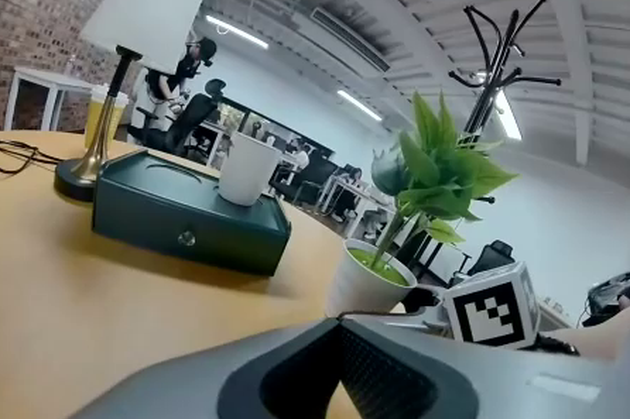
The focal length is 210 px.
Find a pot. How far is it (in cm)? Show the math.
Pixel: (372, 280)
Edges: (334, 274), (405, 296)
Size in pixels = sqrt((405 - 334)^2 + (296 - 274)^2) = 74 px
True size ≈ 8.6 cm
Depth = focal length * true size / size in pixels = 210 * 8.6 / 74 = 24.4 cm
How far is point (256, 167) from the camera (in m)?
0.270
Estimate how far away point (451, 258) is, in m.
3.257
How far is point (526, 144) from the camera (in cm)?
267.9
